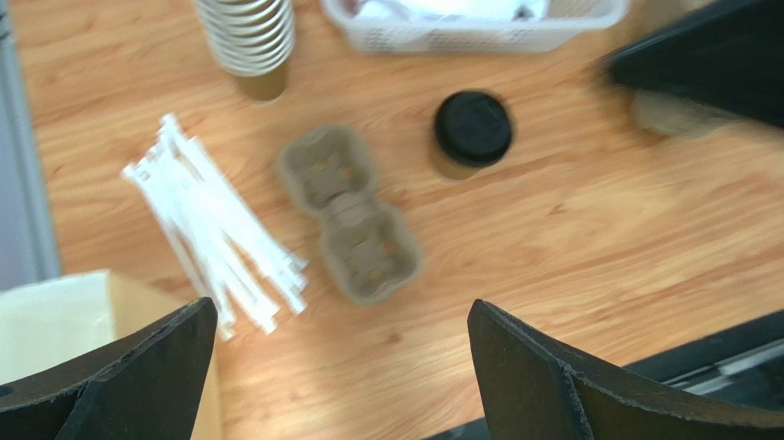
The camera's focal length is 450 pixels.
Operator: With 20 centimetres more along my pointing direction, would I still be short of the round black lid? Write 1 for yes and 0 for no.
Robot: 1
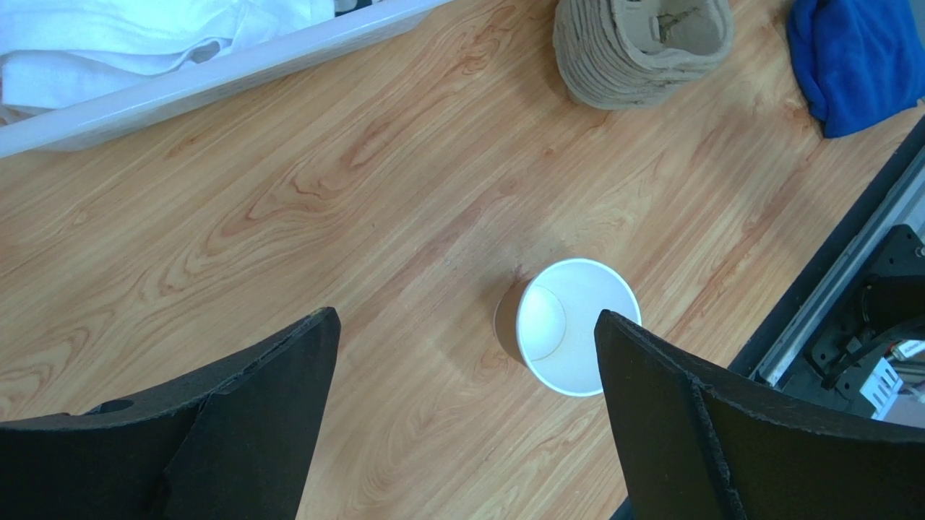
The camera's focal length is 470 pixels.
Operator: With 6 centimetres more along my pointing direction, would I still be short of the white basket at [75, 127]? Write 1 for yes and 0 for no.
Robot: 1
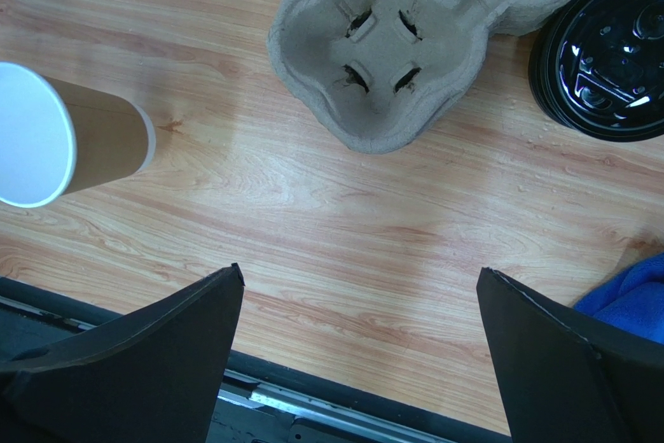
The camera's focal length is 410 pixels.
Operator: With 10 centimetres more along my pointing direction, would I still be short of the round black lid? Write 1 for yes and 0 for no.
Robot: 1
